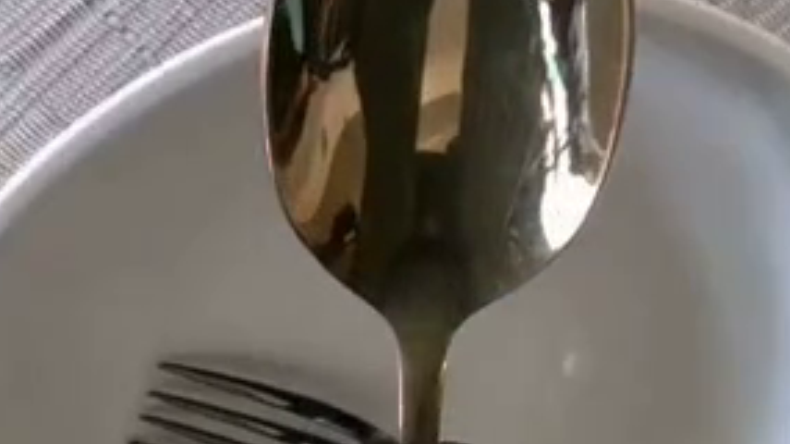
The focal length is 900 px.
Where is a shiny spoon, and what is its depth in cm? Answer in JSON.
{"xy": [455, 18], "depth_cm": 9.1}
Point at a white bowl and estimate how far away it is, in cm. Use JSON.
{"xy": [713, 387], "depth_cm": 20.0}
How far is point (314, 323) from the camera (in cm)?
17.9
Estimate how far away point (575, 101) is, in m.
0.093
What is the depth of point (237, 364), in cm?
17.6
